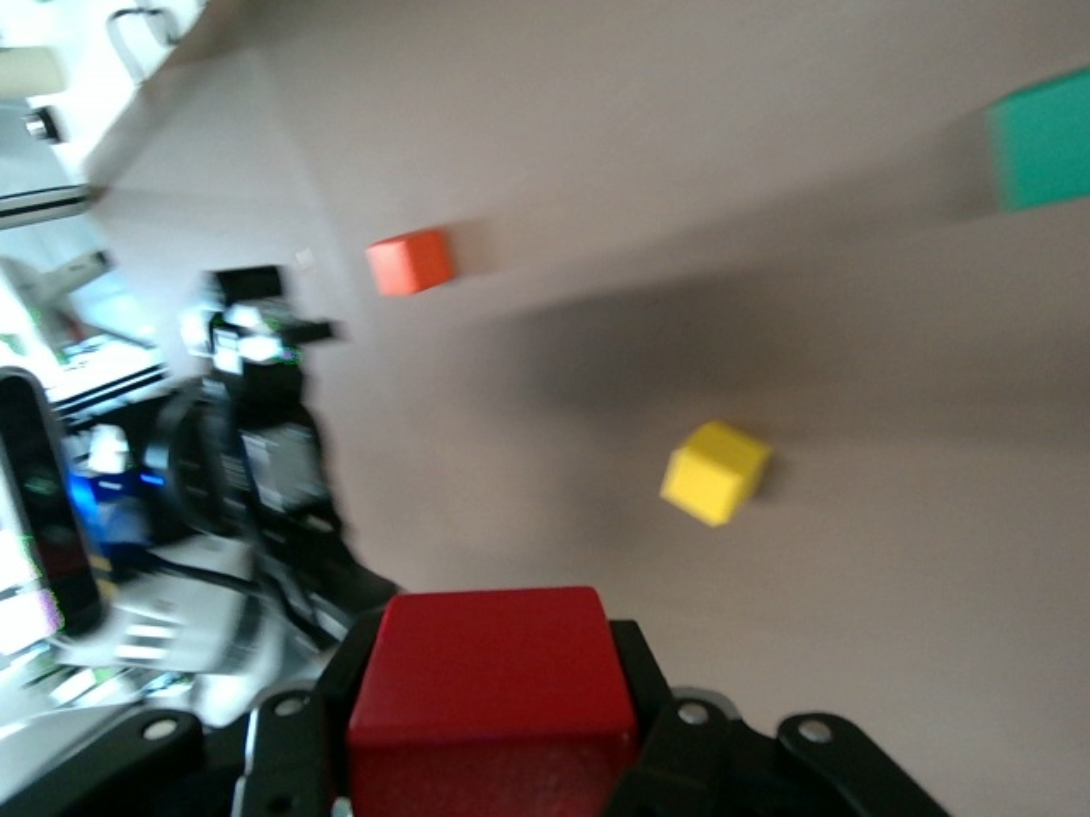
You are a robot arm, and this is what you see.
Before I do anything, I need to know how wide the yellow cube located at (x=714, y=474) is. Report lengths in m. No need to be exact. 0.07 metres
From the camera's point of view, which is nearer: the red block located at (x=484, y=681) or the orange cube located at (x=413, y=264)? The red block
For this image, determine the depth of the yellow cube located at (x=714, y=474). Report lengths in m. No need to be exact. 0.47 metres
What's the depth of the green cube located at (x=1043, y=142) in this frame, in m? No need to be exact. 0.27 metres
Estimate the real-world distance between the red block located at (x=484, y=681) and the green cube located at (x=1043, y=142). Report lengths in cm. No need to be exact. 31 centimetres
